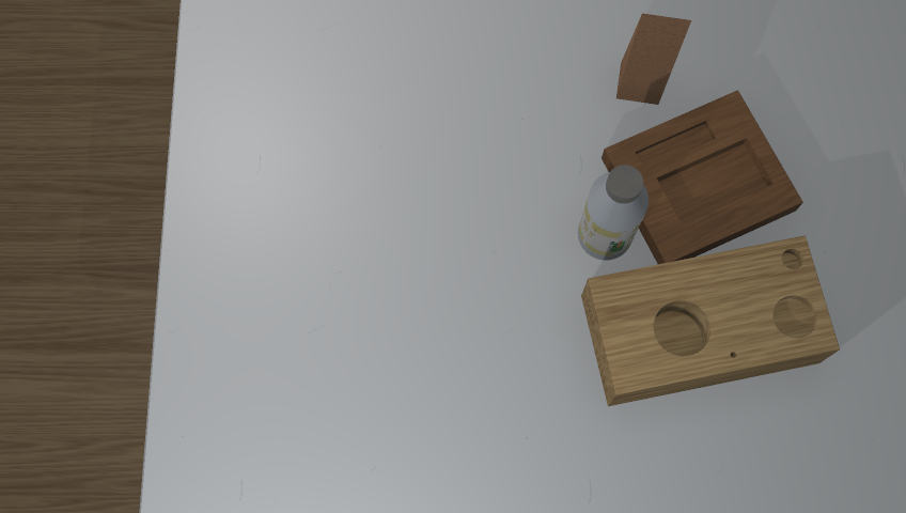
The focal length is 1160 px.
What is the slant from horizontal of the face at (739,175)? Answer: 0°.
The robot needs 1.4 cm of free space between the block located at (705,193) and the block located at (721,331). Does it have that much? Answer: Nope.
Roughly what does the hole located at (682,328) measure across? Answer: 5.0 cm.
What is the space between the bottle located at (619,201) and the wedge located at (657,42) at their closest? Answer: 11.5 cm.
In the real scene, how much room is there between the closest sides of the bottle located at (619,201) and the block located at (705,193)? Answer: 0.5 cm.
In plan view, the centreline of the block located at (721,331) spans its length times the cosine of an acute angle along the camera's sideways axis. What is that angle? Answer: 11°.
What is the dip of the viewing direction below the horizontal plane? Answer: 73°.
